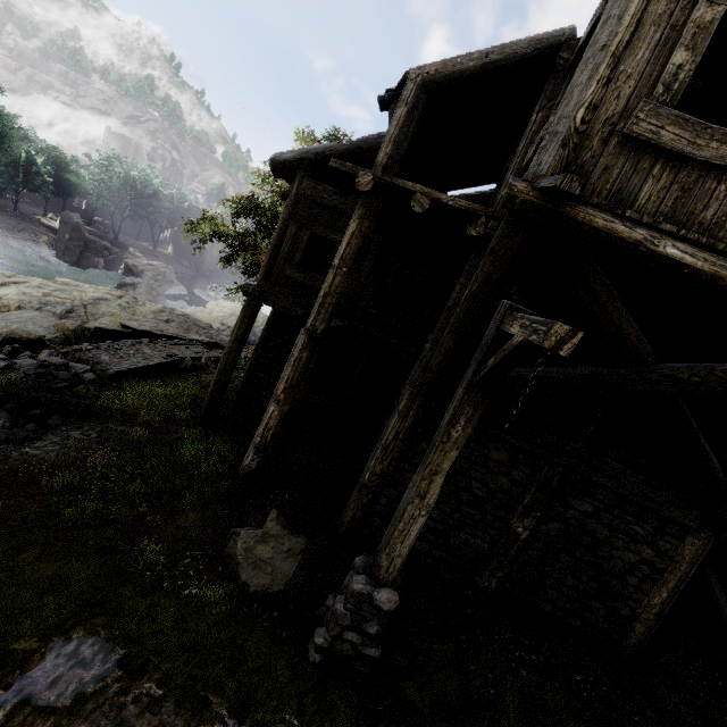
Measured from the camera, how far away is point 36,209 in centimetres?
5031

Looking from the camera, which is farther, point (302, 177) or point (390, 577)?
point (302, 177)

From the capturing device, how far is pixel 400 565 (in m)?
4.30

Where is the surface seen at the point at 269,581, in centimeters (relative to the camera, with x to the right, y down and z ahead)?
(-134, 311, 519)

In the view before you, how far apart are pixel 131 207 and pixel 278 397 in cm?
5919

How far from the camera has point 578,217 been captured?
3.57 m

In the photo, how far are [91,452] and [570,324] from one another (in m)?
9.45

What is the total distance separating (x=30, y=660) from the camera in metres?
3.46

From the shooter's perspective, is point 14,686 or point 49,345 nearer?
point 14,686

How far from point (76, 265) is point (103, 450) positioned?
4141 centimetres

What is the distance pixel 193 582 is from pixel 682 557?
7.40 metres

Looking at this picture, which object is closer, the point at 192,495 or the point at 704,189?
the point at 704,189

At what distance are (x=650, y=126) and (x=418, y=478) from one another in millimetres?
4138

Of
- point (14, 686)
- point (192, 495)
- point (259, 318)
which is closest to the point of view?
point (14, 686)

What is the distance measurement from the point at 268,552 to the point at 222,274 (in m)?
80.4

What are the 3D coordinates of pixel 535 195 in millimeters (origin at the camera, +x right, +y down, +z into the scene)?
(1711, -1665, 3613)

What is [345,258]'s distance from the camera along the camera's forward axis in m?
6.32

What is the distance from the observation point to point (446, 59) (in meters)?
5.65

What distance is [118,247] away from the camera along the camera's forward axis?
52688 mm

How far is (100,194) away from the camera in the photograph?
49812mm

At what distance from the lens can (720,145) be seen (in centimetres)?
334

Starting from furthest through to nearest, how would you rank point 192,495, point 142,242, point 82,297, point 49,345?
1. point 142,242
2. point 82,297
3. point 49,345
4. point 192,495

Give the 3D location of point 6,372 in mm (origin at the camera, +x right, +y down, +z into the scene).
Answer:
(-8761, 209, 8914)
